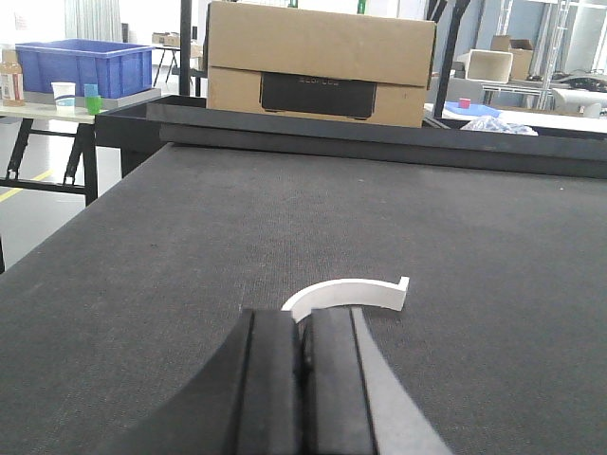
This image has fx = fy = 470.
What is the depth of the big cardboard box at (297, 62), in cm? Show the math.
Actual span: about 45.7 cm
Endpoints: (208, 54), (429, 74)
Apparent span = sqrt((429 - 208)^2 + (74 - 54)^2) = 222 px
Distance from the camera = focal length * actual span / apparent span = 470 * 45.7 / 222 = 96.8 cm
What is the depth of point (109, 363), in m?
0.336
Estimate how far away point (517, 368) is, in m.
0.367
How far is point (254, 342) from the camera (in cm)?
9.4
